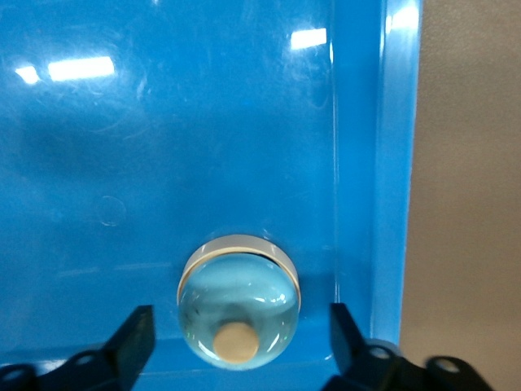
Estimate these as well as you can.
> how wide the pale-blue domed bell is in millimetres?
59 millimeters
> How far from the camera would you say the pale-blue domed bell is in millimetres?
137 millimeters
> What's the 3D distance the pale-blue domed bell @ x=239, y=303 to the blue tray @ x=122, y=163 in millimetres?
86 millimeters
> Along the viewing direction, how far away is the blue tray in millimetres?
151 millimeters
